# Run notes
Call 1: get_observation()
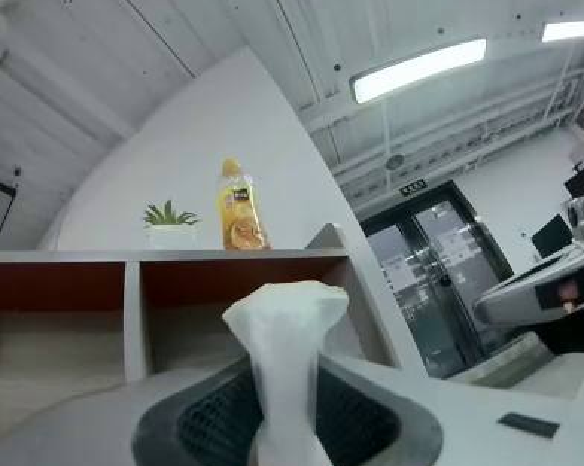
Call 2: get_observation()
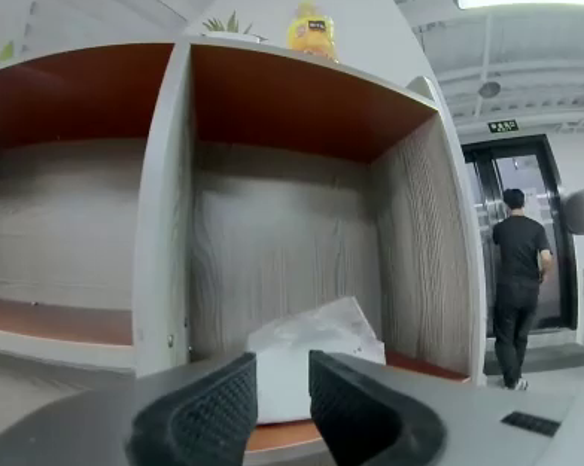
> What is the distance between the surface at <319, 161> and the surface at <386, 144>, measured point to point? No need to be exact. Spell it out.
Nine centimetres.
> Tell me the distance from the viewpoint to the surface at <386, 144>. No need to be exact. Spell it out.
Twenty-seven centimetres.
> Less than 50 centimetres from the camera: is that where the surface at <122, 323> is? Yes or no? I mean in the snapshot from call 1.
Yes.
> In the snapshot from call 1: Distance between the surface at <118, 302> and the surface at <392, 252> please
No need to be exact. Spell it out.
Three hundred thirteen centimetres.
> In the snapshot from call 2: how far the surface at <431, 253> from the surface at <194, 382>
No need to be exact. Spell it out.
Twenty-four centimetres.
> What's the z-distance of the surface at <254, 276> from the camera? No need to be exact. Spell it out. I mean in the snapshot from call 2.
Twenty-four centimetres.
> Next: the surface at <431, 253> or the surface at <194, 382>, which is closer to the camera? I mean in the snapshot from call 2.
The surface at <194, 382>.
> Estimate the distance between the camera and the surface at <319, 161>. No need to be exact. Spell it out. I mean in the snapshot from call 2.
Thirty centimetres.
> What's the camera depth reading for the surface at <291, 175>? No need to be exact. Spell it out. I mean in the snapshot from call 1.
Fifty-seven centimetres.
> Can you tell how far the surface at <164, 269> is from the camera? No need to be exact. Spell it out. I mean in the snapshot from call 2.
Eleven centimetres.
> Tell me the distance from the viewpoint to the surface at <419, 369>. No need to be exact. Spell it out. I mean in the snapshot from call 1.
Thirty centimetres.
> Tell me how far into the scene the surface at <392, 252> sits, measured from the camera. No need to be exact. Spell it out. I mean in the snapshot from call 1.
Two hundred ninety-two centimetres.
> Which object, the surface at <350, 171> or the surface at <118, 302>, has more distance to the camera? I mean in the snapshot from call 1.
The surface at <350, 171>.
